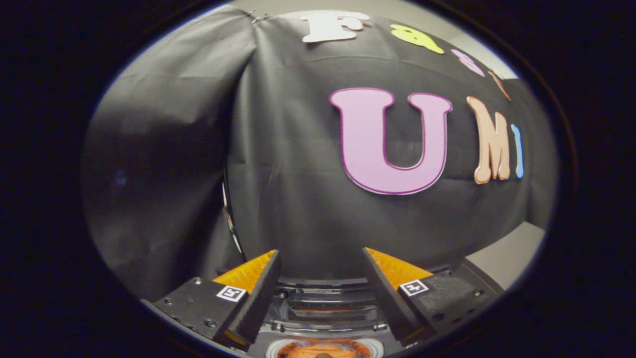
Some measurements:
Is the surface at column 377, row 162 less than 28 inches out from the lens? Reply YES or NO.

YES.

Estimate the distance from the camera to the black cloth wall at column 298, row 199. Give it in inches. Reply in plain English.

15.4 inches or so.

Could you tell me how far apart the surface at column 377, row 162 and the black cloth wall at column 298, row 199 really are, in inches? Reply in plain English.

I get 8.4 inches.

Is the surface at column 218, row 209 less than 30 inches from the camera? Reply YES or NO.

YES.

Distance to the surface at column 347, row 277 exceeds distance to the surface at column 441, row 169 by how much, in inches? Reply in plain English.

2.6 inches farther.

Can you estimate how far the surface at column 218, row 209 is from the surface at column 438, row 142, in inches? Reply in plain English.

Approximately 22.4 inches.

